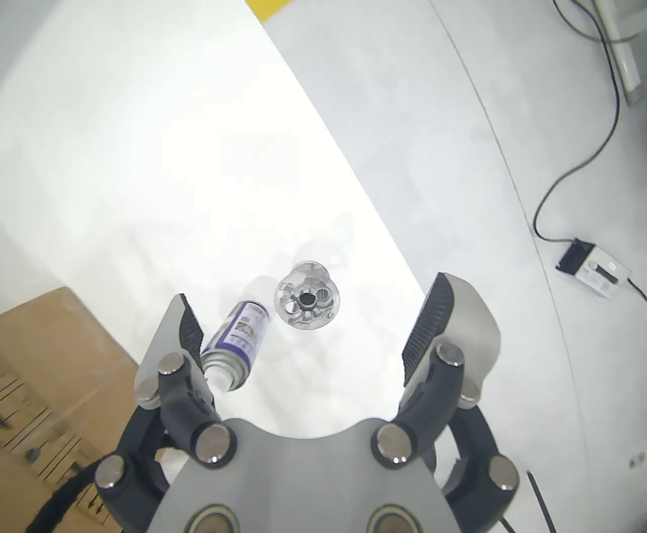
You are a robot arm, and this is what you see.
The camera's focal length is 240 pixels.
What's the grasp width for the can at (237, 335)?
3.9 centimeters

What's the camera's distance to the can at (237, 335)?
20.3 centimeters

